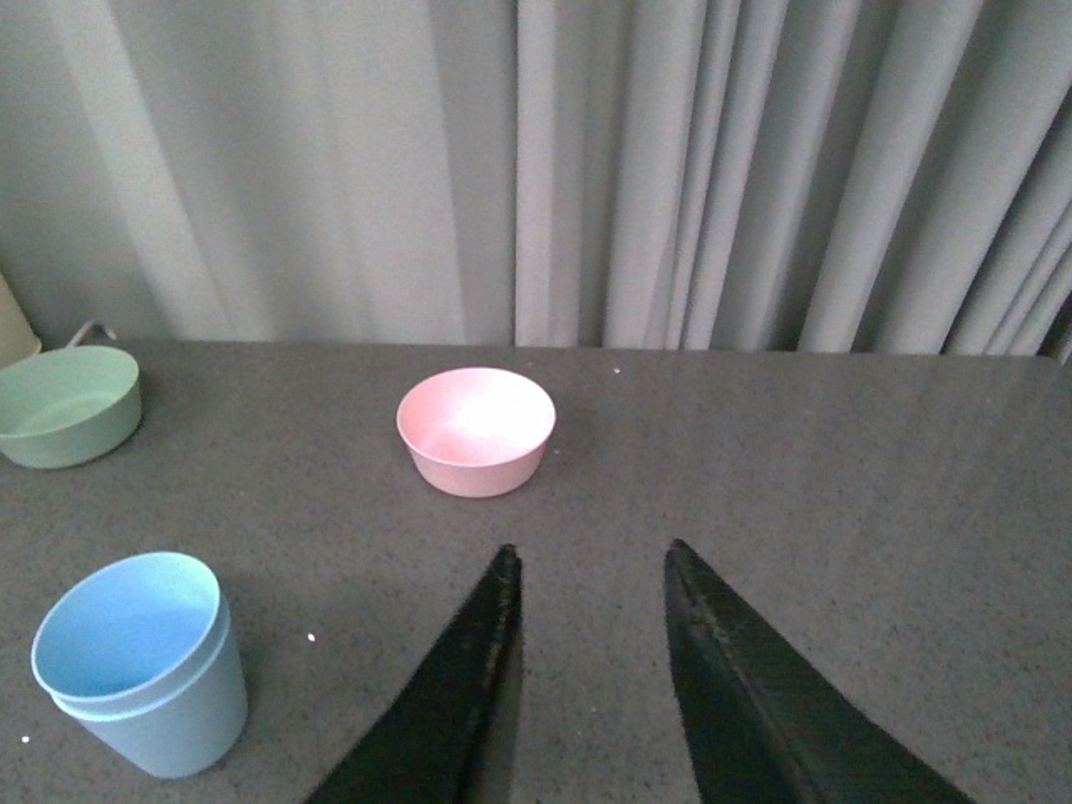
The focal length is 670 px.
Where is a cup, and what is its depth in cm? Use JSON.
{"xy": [136, 649], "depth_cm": 33.1}
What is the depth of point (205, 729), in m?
0.32
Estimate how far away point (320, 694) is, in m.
0.37
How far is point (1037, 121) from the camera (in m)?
0.52
